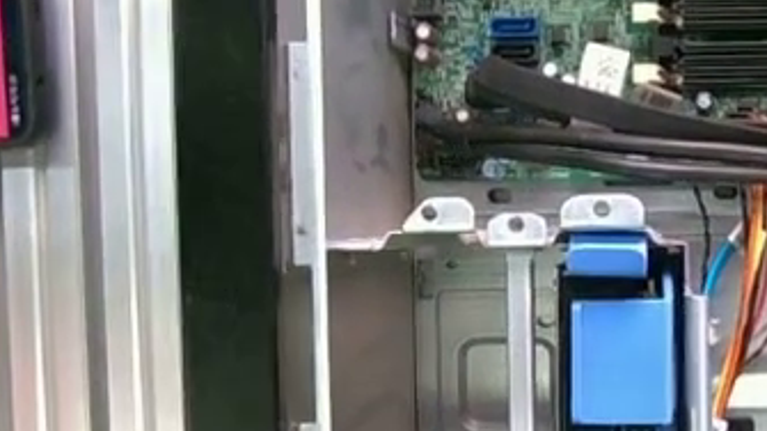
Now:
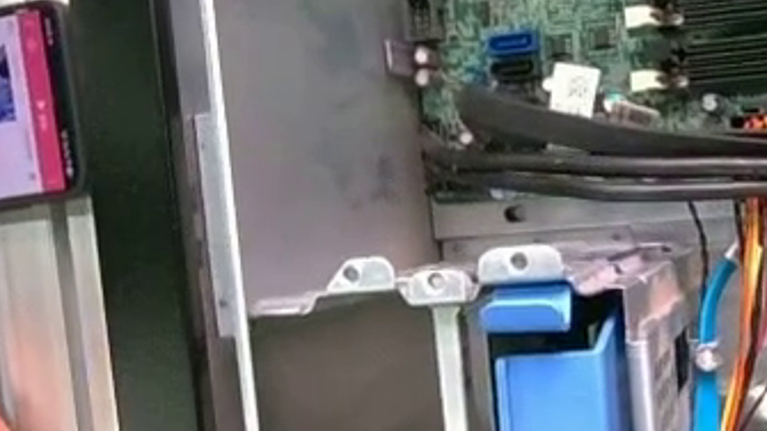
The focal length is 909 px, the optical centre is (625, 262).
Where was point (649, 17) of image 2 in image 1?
[655, 14]
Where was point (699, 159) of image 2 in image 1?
[717, 144]
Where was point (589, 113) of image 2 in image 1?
[617, 92]
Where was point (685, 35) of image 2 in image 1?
[682, 36]
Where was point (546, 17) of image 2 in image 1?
[547, 6]
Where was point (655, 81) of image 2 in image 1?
[657, 75]
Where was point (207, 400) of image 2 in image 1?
[280, 327]
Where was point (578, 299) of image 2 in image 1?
[653, 249]
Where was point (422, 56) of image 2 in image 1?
[424, 31]
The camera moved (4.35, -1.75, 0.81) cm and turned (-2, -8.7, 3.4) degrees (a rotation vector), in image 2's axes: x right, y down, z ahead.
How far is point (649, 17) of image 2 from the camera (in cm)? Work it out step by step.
Same point in image 1: (655, 14)
Lens distortion: small
Corrected for the turn = (655, 14) rotated by (2, 8.7, -3.4) degrees = (780, -30)
Shift in x = 780 - 649 = 131 px
Pixels from centre = 780 - 625 = 155 px
Depth = (focal length * move right - pixels from centre * move ahead) / shift = (909 * 4.35 - 155 * 0.81) / 131 = (3954.15 - 125.55) / 131 = 3828.6 / 131 = 29.2 cm
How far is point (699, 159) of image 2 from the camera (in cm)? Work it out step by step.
Same point in image 1: (717, 144)
Lens distortion: small
Corrected for the turn = (717, 144) rotated by (2, 8.7, -3.4) degrees = (852, 98)
Shift in x = 852 - 699 = 153 px
Pixels from centre = 852 - 625 = 227 px
Depth = (focal length * move right - pixels from centre * move ahead) / shift = (909 * 4.35 - 227 * 0.81) / 153 = (3954.15 - 183.87) / 153 = 3770.28 / 153 = 24.6 cm
